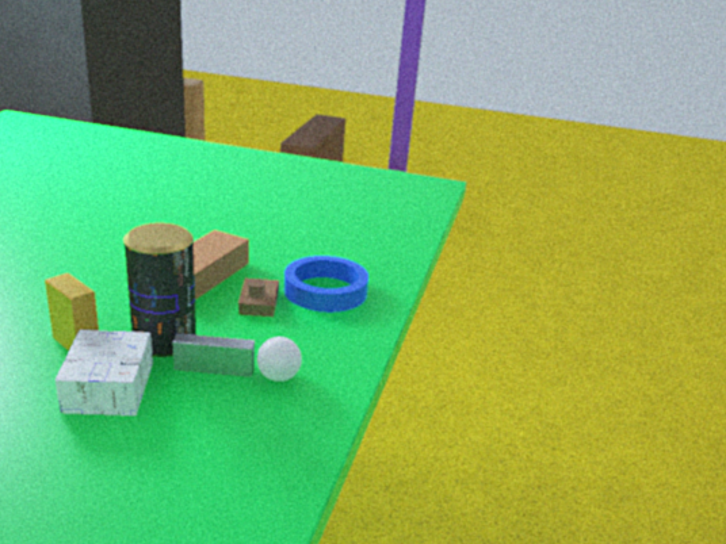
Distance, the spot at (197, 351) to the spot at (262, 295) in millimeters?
143
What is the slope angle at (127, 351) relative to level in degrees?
0
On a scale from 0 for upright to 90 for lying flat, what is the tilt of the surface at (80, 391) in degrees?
0
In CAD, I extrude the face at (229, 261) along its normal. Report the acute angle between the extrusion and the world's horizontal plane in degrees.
1
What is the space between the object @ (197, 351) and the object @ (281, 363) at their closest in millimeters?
5
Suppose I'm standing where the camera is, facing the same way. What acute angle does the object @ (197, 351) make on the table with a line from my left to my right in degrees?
2
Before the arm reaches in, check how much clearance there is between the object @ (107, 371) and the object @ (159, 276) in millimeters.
10
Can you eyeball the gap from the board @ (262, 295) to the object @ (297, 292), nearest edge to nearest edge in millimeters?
6
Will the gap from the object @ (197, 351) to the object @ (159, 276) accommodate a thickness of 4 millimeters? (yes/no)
yes
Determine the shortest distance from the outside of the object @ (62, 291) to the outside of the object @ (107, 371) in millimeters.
7
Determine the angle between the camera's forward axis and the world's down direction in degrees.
64
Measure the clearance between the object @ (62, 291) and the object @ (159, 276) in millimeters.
31
